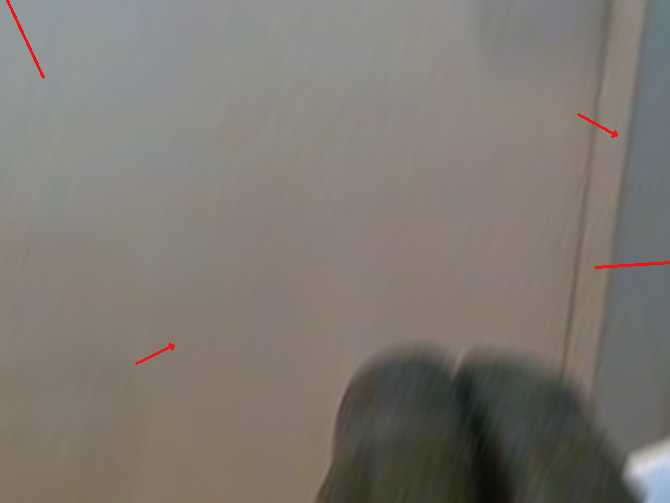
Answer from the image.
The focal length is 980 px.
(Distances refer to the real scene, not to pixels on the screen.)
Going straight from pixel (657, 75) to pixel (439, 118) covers 0.215 meters.
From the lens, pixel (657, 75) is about 0.905 meters away.
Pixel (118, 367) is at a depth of 0.875 meters.
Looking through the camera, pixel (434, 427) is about 0.079 meters away.
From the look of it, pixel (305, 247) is 0.879 meters from the camera.
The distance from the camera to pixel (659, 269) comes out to 0.978 meters.
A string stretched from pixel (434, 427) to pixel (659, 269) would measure 0.955 meters.
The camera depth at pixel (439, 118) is 0.870 meters.
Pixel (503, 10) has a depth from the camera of 0.850 meters.
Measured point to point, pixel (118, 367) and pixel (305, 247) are 0.197 meters apart.
